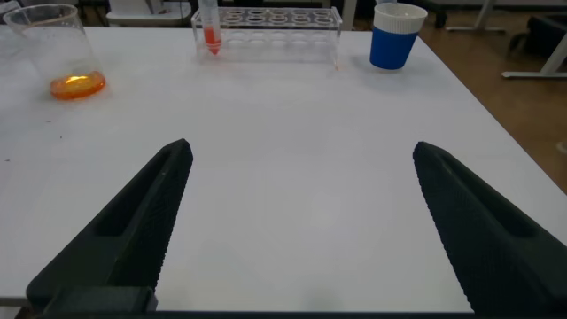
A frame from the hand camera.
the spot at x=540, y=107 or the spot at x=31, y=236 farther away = spot at x=540, y=107
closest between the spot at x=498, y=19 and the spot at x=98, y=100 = spot at x=98, y=100
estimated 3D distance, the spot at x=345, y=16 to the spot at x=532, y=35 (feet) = 6
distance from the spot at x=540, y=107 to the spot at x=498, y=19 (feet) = 6
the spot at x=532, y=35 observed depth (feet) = 7
